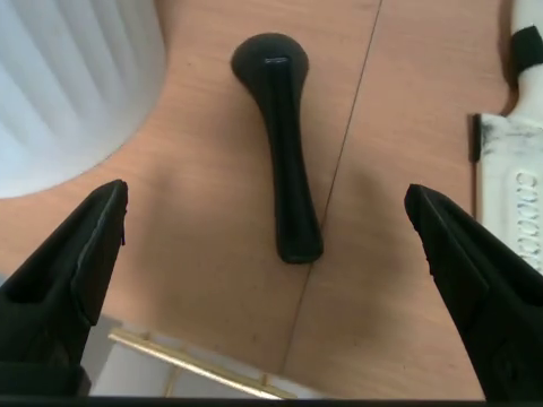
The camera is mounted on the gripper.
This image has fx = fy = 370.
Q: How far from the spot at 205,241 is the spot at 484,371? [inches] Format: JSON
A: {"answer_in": 5.6}
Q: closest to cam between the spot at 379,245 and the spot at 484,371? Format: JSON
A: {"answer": "spot at 484,371"}
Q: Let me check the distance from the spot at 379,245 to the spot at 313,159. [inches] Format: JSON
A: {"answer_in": 2.5}
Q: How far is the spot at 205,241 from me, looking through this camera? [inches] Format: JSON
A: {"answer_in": 7.9}
